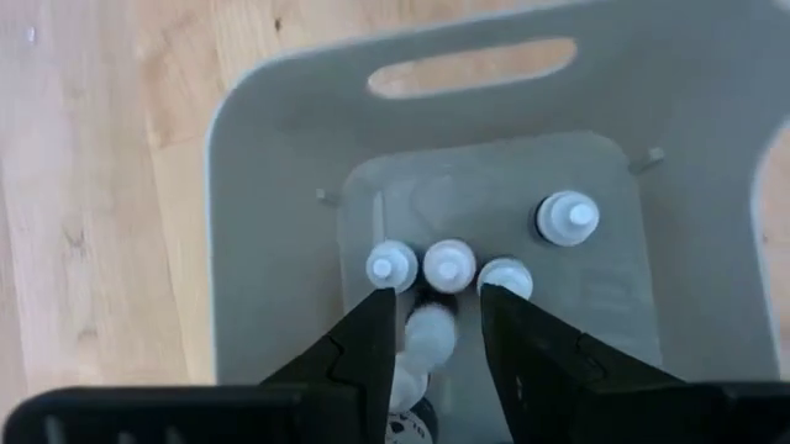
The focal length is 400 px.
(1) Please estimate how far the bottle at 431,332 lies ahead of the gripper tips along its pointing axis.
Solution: 0.7 inches.
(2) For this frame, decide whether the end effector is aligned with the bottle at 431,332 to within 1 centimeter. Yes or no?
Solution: No.
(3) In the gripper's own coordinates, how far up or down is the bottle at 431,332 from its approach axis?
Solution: Down 0.9 inches.
